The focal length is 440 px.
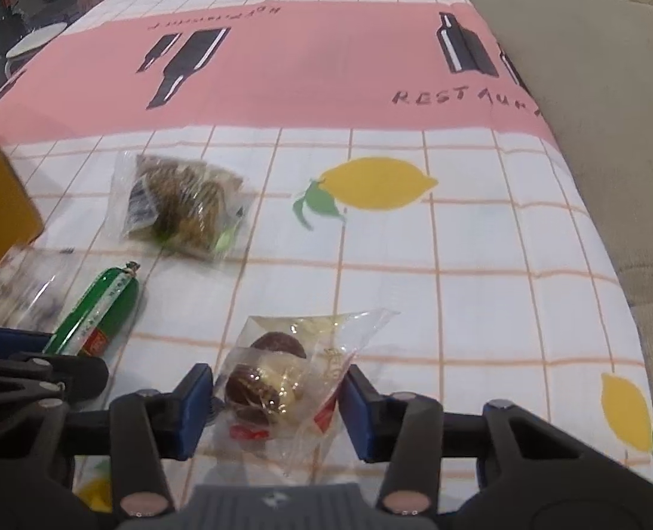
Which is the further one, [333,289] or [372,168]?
[372,168]

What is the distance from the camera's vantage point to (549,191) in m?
0.250

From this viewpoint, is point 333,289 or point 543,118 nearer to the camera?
point 333,289

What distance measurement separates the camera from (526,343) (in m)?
0.190

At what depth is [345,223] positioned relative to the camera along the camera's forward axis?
24.1 cm

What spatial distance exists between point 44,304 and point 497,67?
39.2 cm

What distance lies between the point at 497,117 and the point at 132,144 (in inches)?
10.64

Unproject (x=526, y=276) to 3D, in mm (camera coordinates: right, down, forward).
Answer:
(102, 5, 213)

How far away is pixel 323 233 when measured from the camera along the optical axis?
0.237m

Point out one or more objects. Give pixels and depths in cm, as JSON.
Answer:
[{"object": "beige sofa", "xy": [643, 118], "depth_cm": 31.8}]

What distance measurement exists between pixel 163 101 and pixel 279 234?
7.62 inches

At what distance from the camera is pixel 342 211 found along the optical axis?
9.71 inches

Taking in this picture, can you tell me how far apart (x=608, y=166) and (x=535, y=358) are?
0.184m

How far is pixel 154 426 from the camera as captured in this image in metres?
0.090

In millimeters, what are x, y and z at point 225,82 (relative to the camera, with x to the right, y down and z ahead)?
(-83, -156, 352)

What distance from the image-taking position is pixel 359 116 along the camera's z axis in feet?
1.008

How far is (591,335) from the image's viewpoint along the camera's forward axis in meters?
0.189

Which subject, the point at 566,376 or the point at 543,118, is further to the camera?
the point at 543,118
